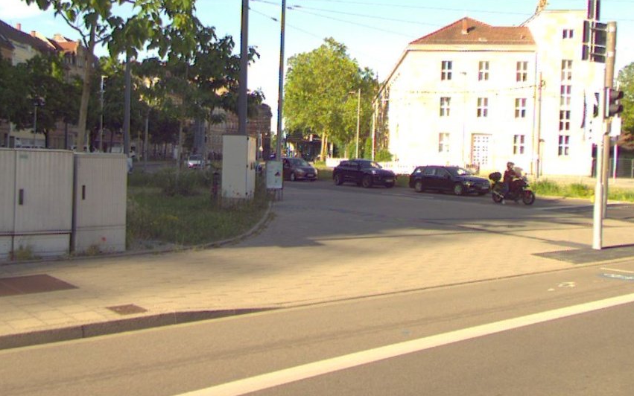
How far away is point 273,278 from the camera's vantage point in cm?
934

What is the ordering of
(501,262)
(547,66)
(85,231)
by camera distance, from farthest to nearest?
(547,66) > (501,262) > (85,231)

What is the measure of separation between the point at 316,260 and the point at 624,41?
2301 centimetres

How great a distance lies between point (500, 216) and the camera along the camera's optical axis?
68.1 ft

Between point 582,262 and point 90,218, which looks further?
point 582,262

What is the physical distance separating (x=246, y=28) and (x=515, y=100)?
55630 millimetres

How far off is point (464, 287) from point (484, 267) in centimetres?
187

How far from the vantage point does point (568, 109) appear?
7511 cm

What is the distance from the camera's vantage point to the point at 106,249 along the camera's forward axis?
10003mm

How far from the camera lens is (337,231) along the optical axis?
47.2ft

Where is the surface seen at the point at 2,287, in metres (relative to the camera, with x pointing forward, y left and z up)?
(7.39, 3.29, -0.92)

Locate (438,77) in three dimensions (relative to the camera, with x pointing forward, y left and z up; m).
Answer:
(76.36, -11.89, 11.74)

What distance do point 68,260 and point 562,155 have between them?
71.1 m

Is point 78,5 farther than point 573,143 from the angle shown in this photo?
No

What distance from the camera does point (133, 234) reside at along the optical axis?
38.0 ft

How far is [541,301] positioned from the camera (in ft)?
29.8

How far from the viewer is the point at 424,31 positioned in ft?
254

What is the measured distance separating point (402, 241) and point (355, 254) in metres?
2.15

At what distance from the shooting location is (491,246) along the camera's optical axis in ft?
46.3

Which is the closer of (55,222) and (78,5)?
(55,222)

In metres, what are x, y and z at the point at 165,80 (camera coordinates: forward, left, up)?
(22.05, 4.64, 3.44)

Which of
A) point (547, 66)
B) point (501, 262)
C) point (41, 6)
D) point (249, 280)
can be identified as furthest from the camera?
point (547, 66)

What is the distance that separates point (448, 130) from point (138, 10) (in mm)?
67100
